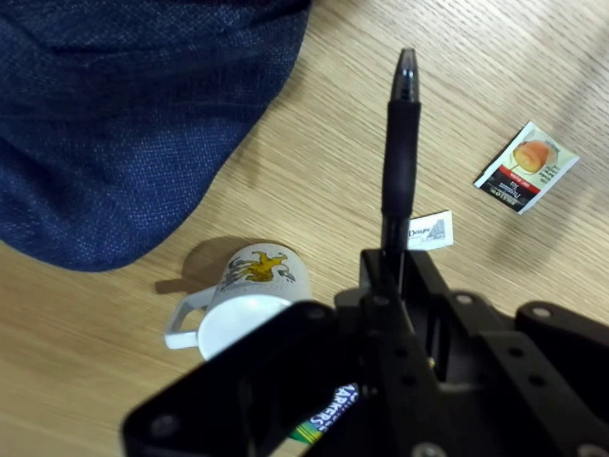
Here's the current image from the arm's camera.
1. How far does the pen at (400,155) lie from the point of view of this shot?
15.4 centimetres
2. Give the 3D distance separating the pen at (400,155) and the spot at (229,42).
16.9 centimetres
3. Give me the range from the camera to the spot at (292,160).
37.6 centimetres
